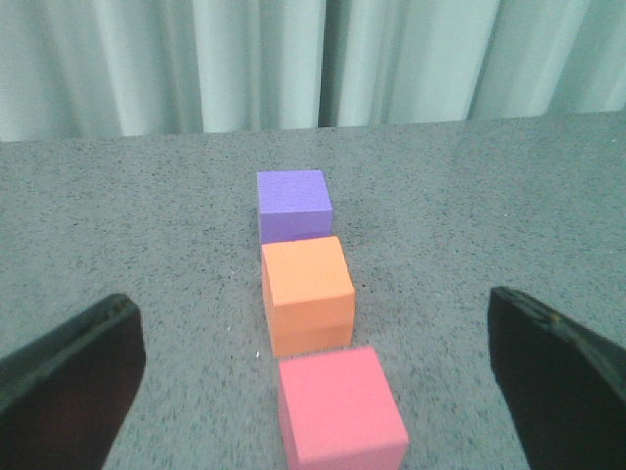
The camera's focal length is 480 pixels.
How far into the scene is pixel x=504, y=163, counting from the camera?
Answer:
Its depth is about 0.572 metres.
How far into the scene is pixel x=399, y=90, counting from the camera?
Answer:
Its depth is about 0.650 metres.
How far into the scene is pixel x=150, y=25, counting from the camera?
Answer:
Its depth is about 0.527 metres.
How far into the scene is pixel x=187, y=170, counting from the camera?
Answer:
Its depth is about 0.524 metres.
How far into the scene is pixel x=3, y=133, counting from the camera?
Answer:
Its depth is about 0.543 metres.
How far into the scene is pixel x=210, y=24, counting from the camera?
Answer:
Its depth is about 0.514 metres.
